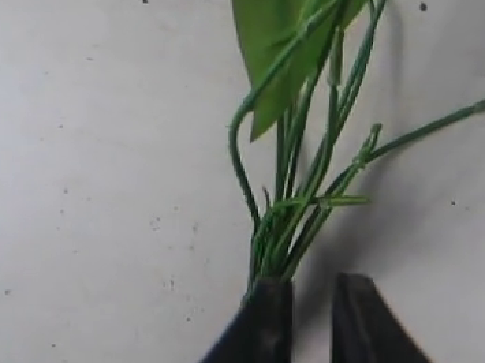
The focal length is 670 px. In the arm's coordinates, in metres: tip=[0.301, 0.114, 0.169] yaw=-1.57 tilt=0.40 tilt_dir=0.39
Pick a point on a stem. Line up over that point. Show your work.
Stem: at (293, 216)
Where the gripper would land: (373, 219)
Offset right in the image: about -0.029 m
Offset up in the image: about 0.005 m
Image right, in the arm's axes = (cos(yaw), sin(yaw)) = (cos(-1.57), sin(-1.57)) = (0.001, -1.000)
Image up, in the arm's axes = (-sin(yaw), cos(yaw)) = (1.000, 0.001)
Move = offset right * image right + offset up * image up = -0.029 * (0.001, -1.000) + 0.005 * (1.000, 0.001) = (0.005, 0.029) m
New position = tip + move = (0.301, 0.114) + (0.005, 0.029) = (0.306, 0.143) m
Length of the move = sqrt(0.005^2 + 0.029^2) = 0.029 m
Lined up before moving (within 0.02 m)? 0.029 >= 0.02, so no
